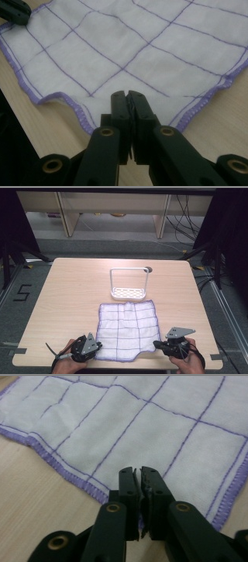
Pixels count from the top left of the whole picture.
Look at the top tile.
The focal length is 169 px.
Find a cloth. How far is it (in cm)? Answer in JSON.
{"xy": [148, 46], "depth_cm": 18.7}
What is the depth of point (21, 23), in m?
0.234
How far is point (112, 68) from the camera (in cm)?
17.9
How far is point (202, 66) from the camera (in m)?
0.165
